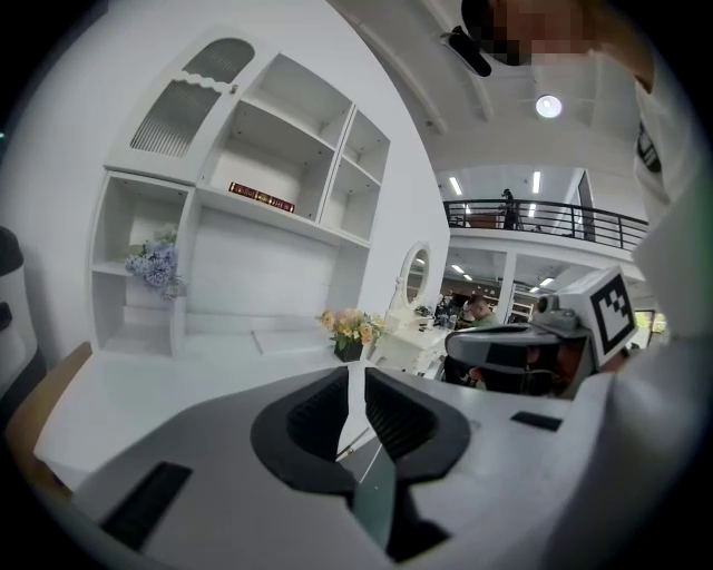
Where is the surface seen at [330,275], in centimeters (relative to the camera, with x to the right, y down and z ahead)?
(-15.0, -5.3, 97.7)

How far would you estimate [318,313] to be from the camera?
0.967 metres

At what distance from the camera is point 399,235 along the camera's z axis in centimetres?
138.1

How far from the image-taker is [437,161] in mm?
4048

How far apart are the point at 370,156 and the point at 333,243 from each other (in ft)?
1.898

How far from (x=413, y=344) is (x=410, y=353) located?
7.4 centimetres

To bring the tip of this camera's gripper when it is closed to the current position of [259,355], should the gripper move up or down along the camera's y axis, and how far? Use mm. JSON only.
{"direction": "down", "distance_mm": 213}

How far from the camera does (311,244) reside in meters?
0.854

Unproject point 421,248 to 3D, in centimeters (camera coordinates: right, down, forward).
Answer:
(66.4, -36.2, 161.1)

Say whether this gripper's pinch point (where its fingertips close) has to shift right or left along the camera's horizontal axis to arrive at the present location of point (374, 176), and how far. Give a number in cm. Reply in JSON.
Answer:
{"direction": "right", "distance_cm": 9.4}

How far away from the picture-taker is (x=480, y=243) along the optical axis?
11.160 feet

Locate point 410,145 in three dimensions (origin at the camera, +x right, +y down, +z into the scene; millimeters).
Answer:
(520, -1329, 1285)

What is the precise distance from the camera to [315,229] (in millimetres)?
637

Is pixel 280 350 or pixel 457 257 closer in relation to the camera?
pixel 280 350

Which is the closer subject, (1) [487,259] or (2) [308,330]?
(2) [308,330]

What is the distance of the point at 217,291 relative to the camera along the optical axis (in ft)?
1.936

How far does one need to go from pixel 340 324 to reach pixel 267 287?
0.433 m

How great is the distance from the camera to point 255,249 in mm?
674

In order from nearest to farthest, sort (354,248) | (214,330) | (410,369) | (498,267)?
(214,330), (354,248), (410,369), (498,267)

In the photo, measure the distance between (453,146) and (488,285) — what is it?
425.2 centimetres

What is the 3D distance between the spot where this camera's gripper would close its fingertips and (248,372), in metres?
0.526

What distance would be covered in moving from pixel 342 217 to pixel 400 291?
0.860 m

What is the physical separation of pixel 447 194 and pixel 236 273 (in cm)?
601.4

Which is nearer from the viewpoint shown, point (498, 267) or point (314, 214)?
point (314, 214)

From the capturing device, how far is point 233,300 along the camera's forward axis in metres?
0.641

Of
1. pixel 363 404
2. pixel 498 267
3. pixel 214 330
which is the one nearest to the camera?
pixel 363 404

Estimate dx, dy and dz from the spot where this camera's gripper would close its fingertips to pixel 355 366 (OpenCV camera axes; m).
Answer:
(-0.008, 0.291, 0.550)
